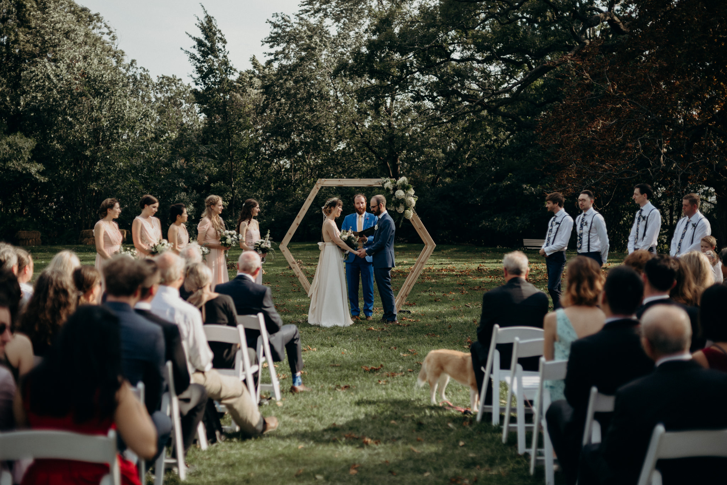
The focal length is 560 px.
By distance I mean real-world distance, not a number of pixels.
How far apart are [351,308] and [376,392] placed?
15.7 feet

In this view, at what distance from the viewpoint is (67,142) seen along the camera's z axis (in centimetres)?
3200

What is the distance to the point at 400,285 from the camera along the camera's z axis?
15.6m

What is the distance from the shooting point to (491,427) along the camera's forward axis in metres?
5.01

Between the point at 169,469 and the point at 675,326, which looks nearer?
the point at 675,326

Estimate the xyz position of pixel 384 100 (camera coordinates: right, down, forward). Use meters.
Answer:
(1.16, -7.66, 30.44)

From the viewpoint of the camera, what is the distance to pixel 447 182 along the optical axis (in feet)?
110

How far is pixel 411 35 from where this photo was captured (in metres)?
24.2

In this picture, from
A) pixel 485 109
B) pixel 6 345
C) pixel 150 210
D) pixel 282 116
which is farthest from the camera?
pixel 282 116

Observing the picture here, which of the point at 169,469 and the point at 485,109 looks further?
the point at 485,109

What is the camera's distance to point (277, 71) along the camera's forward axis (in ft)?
110

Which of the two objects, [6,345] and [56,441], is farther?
[6,345]

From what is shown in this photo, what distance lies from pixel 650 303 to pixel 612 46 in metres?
17.9

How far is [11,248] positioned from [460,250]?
25914 mm

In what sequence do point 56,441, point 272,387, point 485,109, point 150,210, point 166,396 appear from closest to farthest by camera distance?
point 56,441 → point 166,396 → point 272,387 → point 150,210 → point 485,109

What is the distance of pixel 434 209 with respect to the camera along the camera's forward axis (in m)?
32.4

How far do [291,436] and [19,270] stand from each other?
9.27 ft

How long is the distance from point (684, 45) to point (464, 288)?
856cm

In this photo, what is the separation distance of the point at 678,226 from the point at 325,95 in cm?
2550

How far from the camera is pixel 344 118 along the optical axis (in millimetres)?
31672

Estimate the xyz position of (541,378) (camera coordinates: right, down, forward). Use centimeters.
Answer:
(114, 87, 359)

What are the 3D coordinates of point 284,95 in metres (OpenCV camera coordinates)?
(-4.44, -8.29, 31.80)

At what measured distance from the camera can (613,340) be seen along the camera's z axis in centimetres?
328
